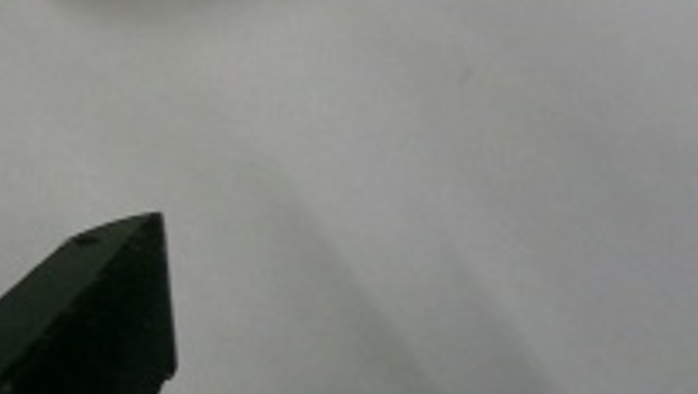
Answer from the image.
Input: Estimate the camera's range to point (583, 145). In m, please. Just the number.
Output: 0.16
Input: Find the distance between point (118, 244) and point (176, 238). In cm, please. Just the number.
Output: 6
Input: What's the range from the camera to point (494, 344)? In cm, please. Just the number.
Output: 14
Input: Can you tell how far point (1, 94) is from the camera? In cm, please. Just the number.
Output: 14
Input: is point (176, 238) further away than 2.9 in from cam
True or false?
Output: true
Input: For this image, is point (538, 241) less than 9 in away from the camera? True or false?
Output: true
